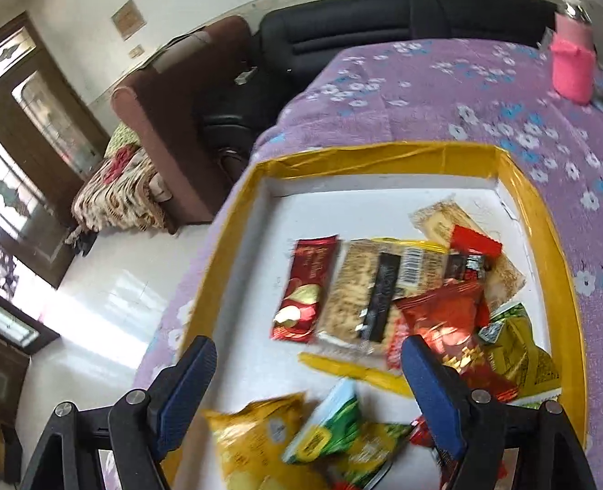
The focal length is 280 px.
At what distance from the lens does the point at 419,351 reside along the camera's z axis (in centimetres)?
9.2

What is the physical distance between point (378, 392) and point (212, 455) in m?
0.115

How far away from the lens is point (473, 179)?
20.3 cm

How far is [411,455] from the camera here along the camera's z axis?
0.113 meters

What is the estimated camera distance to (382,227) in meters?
0.213

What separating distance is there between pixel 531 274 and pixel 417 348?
0.133 m

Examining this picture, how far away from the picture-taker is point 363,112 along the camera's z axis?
12.16 inches

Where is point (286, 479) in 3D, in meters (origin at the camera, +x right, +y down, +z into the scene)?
(-0.008, 0.114, 0.103)

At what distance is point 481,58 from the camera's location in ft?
1.210

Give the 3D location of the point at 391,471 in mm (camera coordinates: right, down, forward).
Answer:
(49, 122, 110)

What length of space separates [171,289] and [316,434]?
57.50 inches

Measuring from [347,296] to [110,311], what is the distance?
6.162 feet

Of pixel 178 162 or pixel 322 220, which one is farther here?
pixel 178 162

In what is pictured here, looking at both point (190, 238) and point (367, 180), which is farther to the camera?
point (190, 238)

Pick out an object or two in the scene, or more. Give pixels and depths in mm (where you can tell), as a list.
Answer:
- yellow-rimmed tray (551, 246): 125 mm
- dark red wrapper (306, 290): 183 mm
- snacks (390, 292): 157 mm
- long clear bar packet (368, 297)
- green-and-white packet (326, 425): 113 mm
- yellow packet (262, 457): 111 mm

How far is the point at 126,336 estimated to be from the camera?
1.322 m

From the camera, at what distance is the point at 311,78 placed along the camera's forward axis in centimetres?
126.3

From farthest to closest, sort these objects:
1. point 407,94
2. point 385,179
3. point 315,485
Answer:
point 407,94 > point 385,179 > point 315,485
